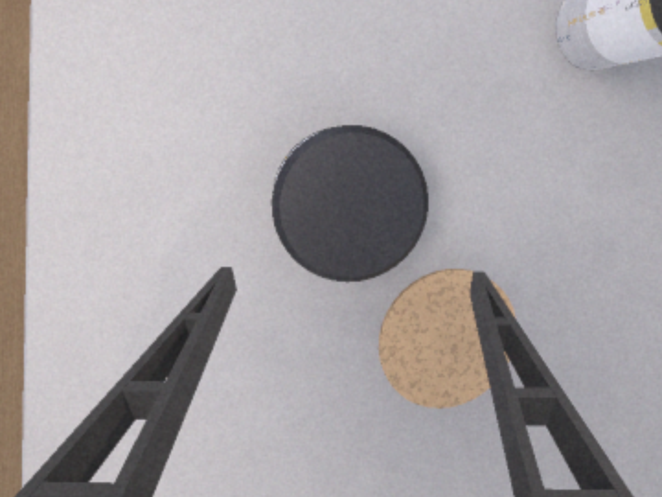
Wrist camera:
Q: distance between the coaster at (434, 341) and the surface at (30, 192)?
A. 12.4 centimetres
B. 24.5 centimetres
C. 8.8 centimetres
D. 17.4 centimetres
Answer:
B.
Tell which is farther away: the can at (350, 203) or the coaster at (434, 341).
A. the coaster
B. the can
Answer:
A.
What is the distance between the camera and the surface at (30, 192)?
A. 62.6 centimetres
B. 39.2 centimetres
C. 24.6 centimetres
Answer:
C.
